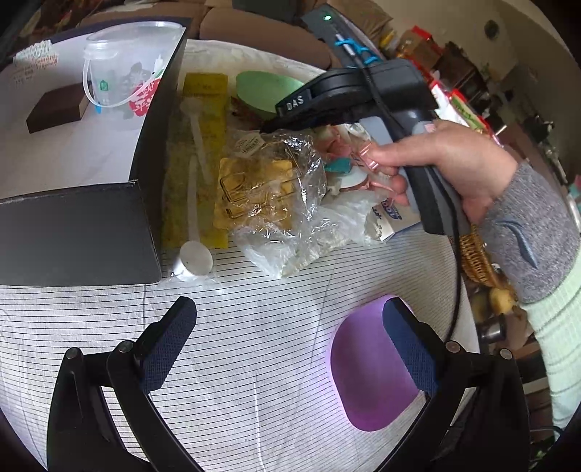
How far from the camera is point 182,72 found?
0.882 ft

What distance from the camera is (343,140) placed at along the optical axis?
281 millimetres

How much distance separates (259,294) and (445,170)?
0.169 m

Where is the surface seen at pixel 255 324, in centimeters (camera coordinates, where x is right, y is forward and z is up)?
(-2.6, 16.9, -7.2)

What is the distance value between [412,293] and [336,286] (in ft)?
0.435

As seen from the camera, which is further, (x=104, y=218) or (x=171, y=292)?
(x=171, y=292)

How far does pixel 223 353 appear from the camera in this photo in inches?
5.81

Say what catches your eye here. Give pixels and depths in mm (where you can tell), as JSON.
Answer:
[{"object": "black box", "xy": [84, 225]}, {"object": "green bowl", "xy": [265, 87], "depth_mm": 284}, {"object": "purple dish", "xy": [367, 381], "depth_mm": 179}, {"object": "clear bucket", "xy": [124, 80]}, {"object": "wicker basket", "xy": [476, 254], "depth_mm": 321}]

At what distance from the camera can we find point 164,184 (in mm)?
167

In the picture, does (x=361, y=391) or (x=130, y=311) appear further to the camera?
(x=361, y=391)

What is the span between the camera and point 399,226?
0.878 ft

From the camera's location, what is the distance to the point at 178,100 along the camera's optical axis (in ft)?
0.660

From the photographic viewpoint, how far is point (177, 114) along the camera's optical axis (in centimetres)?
19.5

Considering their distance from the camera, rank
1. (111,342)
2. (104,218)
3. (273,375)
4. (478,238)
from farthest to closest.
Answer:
(478,238) > (273,375) > (111,342) > (104,218)

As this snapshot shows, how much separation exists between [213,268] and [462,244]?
0.447 metres

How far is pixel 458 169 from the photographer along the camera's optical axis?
0.107m

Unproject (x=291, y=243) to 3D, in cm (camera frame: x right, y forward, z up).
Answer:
(0.2, 18.2, -0.7)

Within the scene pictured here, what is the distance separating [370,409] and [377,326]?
0.301 ft
